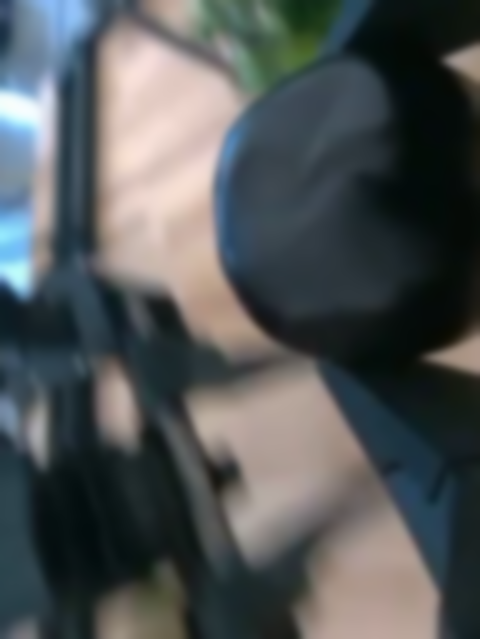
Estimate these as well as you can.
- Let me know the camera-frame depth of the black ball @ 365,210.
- Maybe 7.8 cm.
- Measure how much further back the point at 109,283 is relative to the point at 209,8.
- 3.1 cm more distance.
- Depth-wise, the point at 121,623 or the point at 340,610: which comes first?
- The point at 340,610 is in front.
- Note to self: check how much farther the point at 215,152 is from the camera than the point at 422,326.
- I'd say 35.7 cm.
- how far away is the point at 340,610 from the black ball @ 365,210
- Estimated: 30.6 cm.
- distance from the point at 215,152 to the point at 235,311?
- Somewhere around 14.2 cm.
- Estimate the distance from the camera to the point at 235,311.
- Depth: 40.7 cm.
